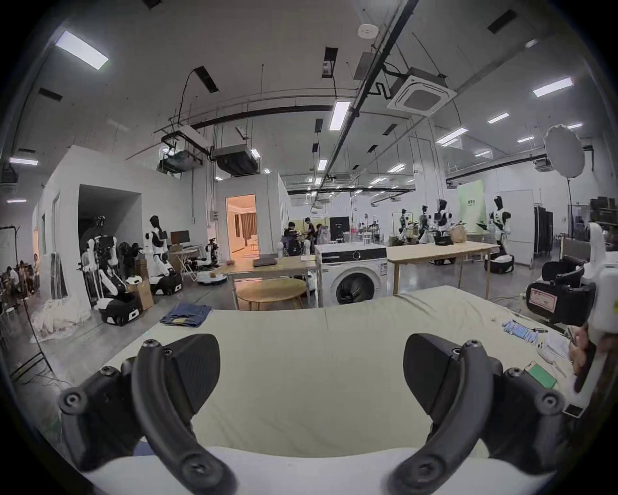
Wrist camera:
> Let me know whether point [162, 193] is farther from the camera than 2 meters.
Yes
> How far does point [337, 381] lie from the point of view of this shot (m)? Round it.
0.5 meters
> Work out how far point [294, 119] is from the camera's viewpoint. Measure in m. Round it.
5.8 meters
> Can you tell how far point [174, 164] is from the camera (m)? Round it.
4.1 meters
